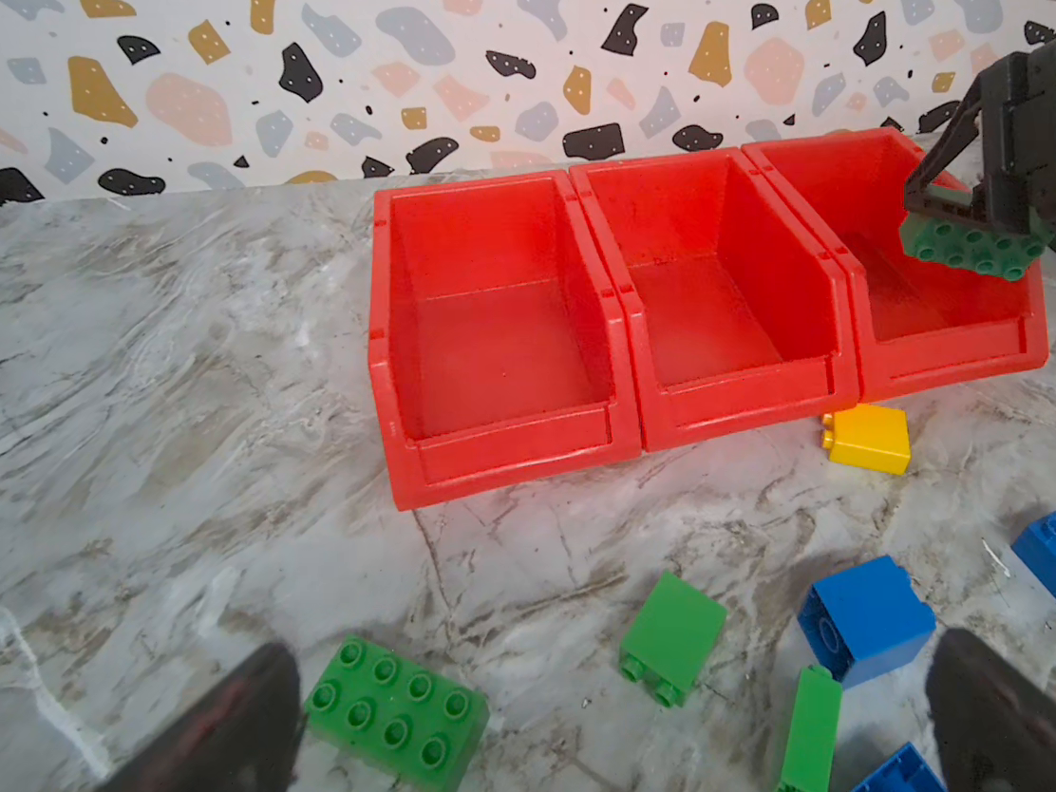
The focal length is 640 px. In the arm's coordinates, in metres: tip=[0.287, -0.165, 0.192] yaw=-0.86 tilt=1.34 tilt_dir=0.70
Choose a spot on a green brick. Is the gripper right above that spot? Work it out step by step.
Green brick: pixel (386, 709)
Spot straight below the gripper: below the image
Gap right in the image ≈ -0.080 m
Gap up in the image ≈ 0.059 m
Image right, in the arm's axes = (cos(yaw), sin(yaw)) = (cos(-0.86), sin(-0.86)) = (0.652, -0.758)
Image up, in the arm's axes = (-sin(yaw), cos(yaw)) = (0.758, 0.652)
Move = gap right * image right + gap up * image up = -0.080 * (0.652, -0.758) + 0.059 * (0.758, 0.652) = (-0.007, 0.099) m
New position = tip + move = (0.287, -0.165) + (-0.007, 0.099) = (0.280, -0.066) m
Length of the move = sqrt((-0.007)^2 + 0.099^2) = 0.099 m
Lined up (within 0.02 m)? 0.099 >= 0.02, so no
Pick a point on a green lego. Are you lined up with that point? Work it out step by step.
Green lego: pixel (669, 638)
Spot straight below the gripper: below the image
Gap right in the image ≈ 0.032 m
Gap up in the image ≈ 0.085 m
Image right, in the arm's axes = (cos(yaw), sin(yaw)) = (cos(-0.86), sin(-0.86)) = (0.652, -0.758)
Image up, in the arm's axes = (-sin(yaw), cos(yaw)) = (0.758, 0.652)
Move = gap right * image right + gap up * image up = 0.032 * (0.652, -0.758) + 0.085 * (0.758, 0.652) = (0.085, 0.031) m
New position = tip + move = (0.287, -0.165) + (0.085, 0.031) = (0.372, -0.134) m
Length of the move = sqrt(0.085^2 + 0.031^2) = 0.090 m
Lined up (within 0.02 m)? 0.090 >= 0.02, so no
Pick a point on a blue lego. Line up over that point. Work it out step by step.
Blue lego: pixel (866, 623)
Spot straight below the gripper: below the image
Gap right in the image ≈ 0.109 m
Gap up in the image ≈ 0.083 m
Image right, in the arm's axes = (cos(yaw), sin(yaw)) = (cos(-0.86), sin(-0.86)) = (0.652, -0.758)
Image up, in the arm's axes = (-sin(yaw), cos(yaw)) = (0.758, 0.652)
Move = gap right * image right + gap up * image up = 0.109 * (0.652, -0.758) + 0.083 * (0.758, 0.652) = (0.134, -0.029) m
New position = tip + move = (0.287, -0.165) + (0.134, -0.029) = (0.421, -0.194) m
Length of the move = sqrt(0.134^2 + (-0.029)^2) = 0.137 m
Lined up already (within 0.02 m)? 0.137 >= 0.02, so no
